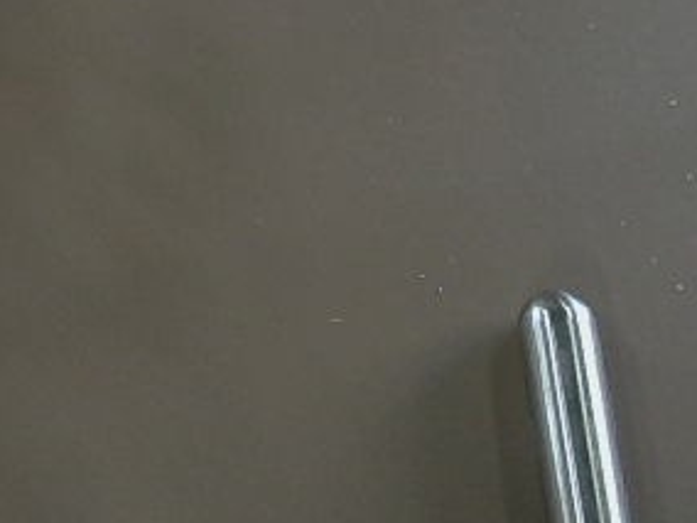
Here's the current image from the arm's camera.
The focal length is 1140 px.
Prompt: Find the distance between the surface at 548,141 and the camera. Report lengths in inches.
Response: 15.3 inches

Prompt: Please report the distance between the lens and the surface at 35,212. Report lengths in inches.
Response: 14.8 inches

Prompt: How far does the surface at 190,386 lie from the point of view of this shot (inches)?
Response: 14.3 inches

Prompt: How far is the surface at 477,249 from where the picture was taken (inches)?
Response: 14.9 inches

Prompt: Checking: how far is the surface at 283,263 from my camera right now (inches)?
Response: 14.7 inches

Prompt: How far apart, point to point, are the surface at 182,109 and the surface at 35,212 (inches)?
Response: 2.4 inches

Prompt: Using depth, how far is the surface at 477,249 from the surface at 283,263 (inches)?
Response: 2.5 inches

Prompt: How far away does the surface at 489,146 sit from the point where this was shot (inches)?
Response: 15.2 inches

